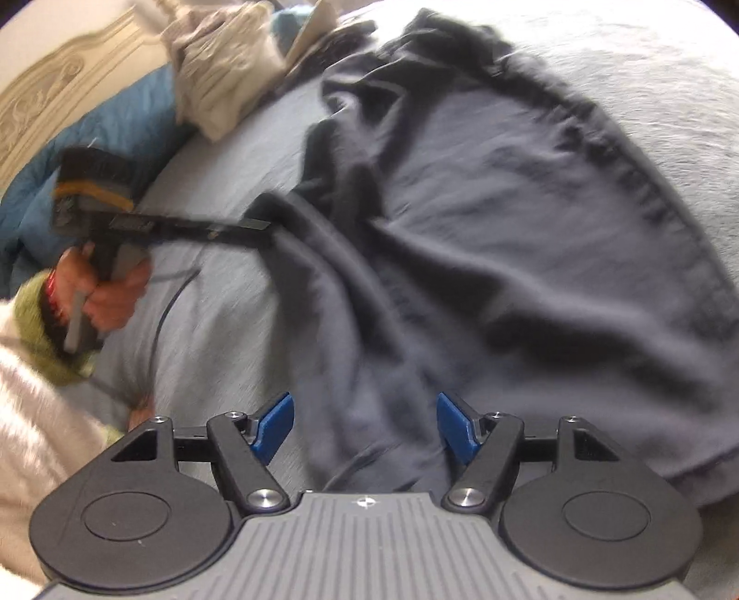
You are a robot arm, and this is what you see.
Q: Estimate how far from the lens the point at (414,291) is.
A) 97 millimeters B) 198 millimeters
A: B) 198 millimeters
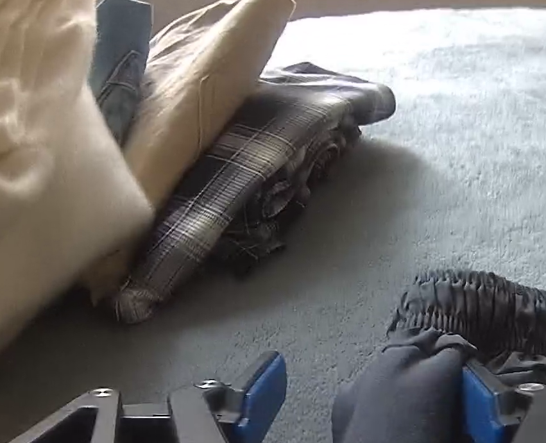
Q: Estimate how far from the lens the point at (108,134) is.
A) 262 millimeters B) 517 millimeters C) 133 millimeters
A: A) 262 millimeters
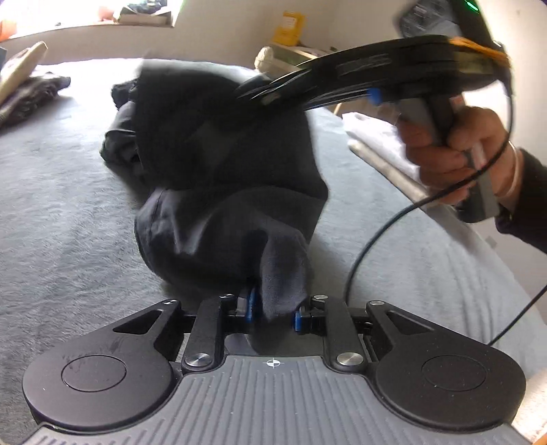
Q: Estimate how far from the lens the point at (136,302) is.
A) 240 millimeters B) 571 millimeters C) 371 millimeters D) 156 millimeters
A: D) 156 millimeters
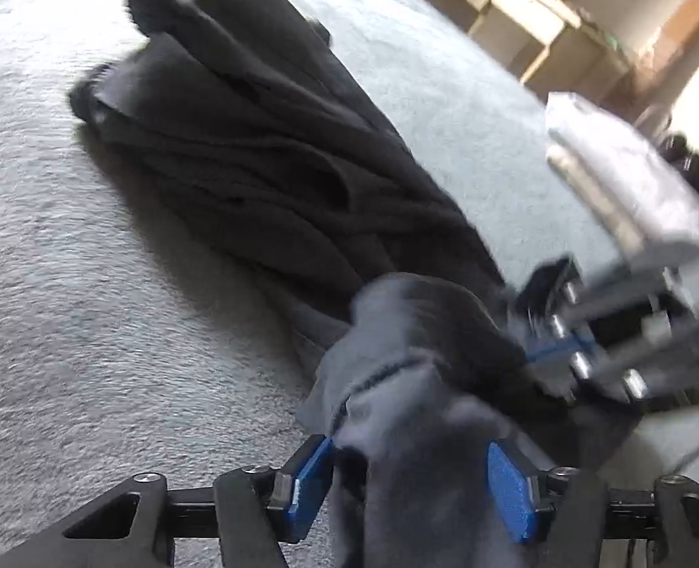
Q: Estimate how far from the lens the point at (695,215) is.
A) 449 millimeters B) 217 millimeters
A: A) 449 millimeters
